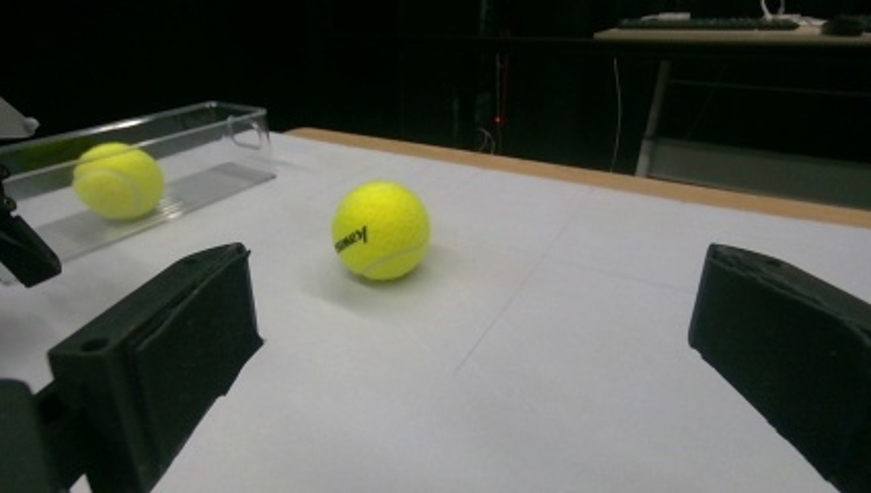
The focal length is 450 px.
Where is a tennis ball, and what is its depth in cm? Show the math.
Position in the image: (383, 220)
Edges: (381, 181), (381, 280)
Size in the image = 280 - 181 = 99 px
Physical size: about 6.3 cm
Depth = focal length * physical size / size in the image = 450 * 6.3 / 99 = 28.6 cm
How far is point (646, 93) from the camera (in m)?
1.49
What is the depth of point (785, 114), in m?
1.38
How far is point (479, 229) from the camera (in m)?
0.37
